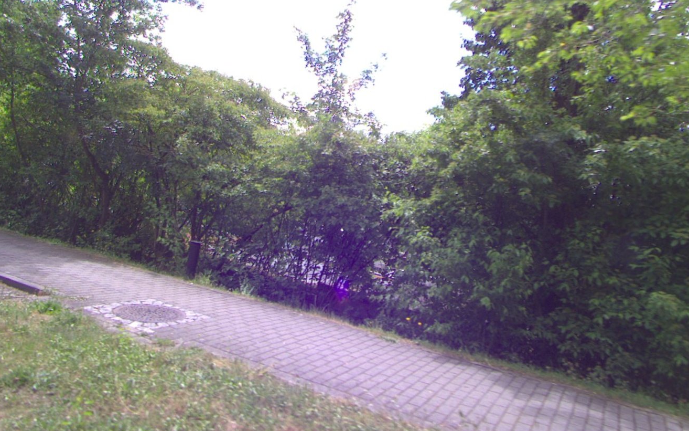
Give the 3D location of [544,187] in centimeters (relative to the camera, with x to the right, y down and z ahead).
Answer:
(246, -34, 646)

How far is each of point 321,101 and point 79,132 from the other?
503cm

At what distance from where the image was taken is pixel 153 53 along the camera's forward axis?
982 cm

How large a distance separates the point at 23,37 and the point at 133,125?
2569 mm

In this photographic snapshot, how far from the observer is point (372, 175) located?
8.16m

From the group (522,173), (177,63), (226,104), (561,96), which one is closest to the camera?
(522,173)

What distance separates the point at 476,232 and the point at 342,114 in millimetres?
3925

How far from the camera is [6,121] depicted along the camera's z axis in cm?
1174

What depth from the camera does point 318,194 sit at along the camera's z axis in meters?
8.11

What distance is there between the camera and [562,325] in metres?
6.75

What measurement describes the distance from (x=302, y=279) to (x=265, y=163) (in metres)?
1.96

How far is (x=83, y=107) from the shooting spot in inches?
411

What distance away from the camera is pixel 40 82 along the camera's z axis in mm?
10328

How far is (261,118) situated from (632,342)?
298 inches

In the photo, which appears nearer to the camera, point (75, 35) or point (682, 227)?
point (682, 227)

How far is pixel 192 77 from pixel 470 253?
602cm

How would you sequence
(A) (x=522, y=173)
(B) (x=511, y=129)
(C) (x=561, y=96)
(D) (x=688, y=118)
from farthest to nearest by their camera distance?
(C) (x=561, y=96), (D) (x=688, y=118), (B) (x=511, y=129), (A) (x=522, y=173)

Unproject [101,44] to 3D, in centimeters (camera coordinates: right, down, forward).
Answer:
(-488, -329, 1012)

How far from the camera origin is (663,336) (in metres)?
5.39

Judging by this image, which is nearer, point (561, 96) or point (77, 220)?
point (561, 96)

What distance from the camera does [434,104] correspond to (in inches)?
261

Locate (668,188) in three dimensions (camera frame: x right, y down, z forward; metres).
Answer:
(3.67, -0.30, 6.00)

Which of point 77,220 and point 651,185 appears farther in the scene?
point 77,220
